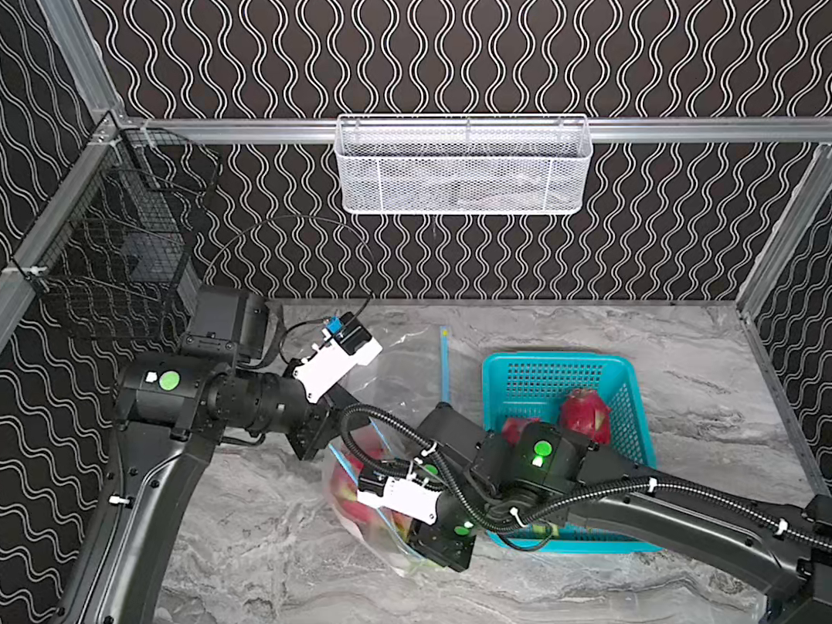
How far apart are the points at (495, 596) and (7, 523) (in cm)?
65.4
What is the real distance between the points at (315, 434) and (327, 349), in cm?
8.5
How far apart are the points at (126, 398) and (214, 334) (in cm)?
9.4
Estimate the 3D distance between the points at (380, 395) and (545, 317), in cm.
39.2
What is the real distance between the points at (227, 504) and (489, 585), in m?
0.442
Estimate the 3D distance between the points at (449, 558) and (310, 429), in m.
0.200
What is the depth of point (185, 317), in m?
1.248
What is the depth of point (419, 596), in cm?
85.6
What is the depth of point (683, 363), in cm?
113.8
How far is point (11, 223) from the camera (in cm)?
73.1
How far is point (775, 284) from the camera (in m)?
1.184
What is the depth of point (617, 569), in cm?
87.6
